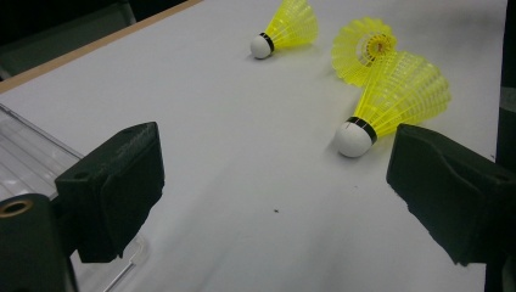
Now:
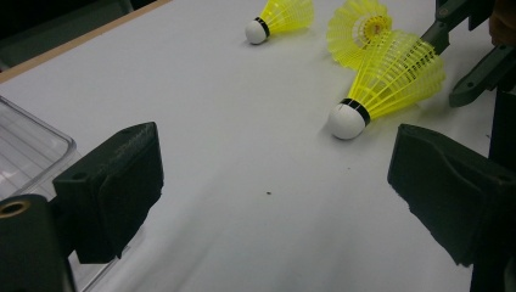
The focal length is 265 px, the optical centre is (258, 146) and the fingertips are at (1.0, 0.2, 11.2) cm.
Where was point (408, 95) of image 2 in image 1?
[414, 115]
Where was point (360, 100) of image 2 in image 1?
[367, 118]
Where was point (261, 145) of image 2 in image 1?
[266, 161]
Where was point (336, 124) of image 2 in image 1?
[343, 142]
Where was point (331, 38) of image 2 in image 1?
[336, 55]
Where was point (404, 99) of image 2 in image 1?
[410, 118]
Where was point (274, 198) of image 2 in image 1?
[281, 216]
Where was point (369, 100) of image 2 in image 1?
[375, 119]
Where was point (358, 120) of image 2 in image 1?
[365, 139]
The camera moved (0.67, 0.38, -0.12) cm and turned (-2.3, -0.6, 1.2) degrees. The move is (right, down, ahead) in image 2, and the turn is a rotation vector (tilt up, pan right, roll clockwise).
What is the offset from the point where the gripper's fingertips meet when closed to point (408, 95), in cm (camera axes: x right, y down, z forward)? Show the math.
Same point in image 1: (414, 115)
Lens distortion: small
Without the rotation = (414, 115) rotated by (2.3, 0.6, -1.2) degrees = (418, 101)
Parallax in x = 418 − 408 = 10 px
Pixels from centre = 418 − 258 = 160 px
Depth = (focal length × move right − pixels from centre × move ahead) ÷ parallax = (265 × 0.67 − 160 × (-0.12)) ÷ 10 = (177.55 − (-19.2)) ÷ 10 = 196.75 ÷ 10 = 19.7 cm
Right of the camera = (x − centre x) × depth ÷ focal length = (408 − 258) × 19.7 ÷ 265 = 11.2 cm
Down from the camera = (y − centre y) × depth ÷ focal length = (95 − 146) × 19.7 ÷ 265 = -3.8 cm
Offset = (right, down, depth) − fingertips = (11.2, -3.8, 19.7) − (1.0, 0.2, 11.2) = (10.2, -4.0, 8.5) cm
Would closing now pinch that exact spot? no
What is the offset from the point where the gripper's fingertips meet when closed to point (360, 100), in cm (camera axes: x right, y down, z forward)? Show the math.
Same point in image 1: (367, 118)
Lens distortion: small
Without the rotation = (367, 118) rotated by (2.3, 0.6, -1.2) degrees = (370, 105)
Parallax in x = 370 − 360 = 10 px
Pixels from centre = 370 − 258 = 112 px
Depth = (focal length × move right − pixels from centre × move ahead) ÷ parallax = (265 × 0.67 − 112 × (-0.12)) ÷ 10 = (177.55 − (-13.44)) ÷ 10 = 190.99 ÷ 10 = 19.1 cm
Right of the camera = (x − centre x) × depth ÷ focal length = (360 − 258) × 19.1 ÷ 265 = 7.4 cm
Down from the camera = (y − centre y) × depth ÷ focal length = (100 − 146) × 19.1 ÷ 265 = -3.3 cm
Offset = (right, down, depth) − fingertips = (7.4, -3.3, 19.1) − (1.0, 0.2, 11.2) = (6.4, -3.5, 7.9) cm
Would closing now pinch that exact spot? no
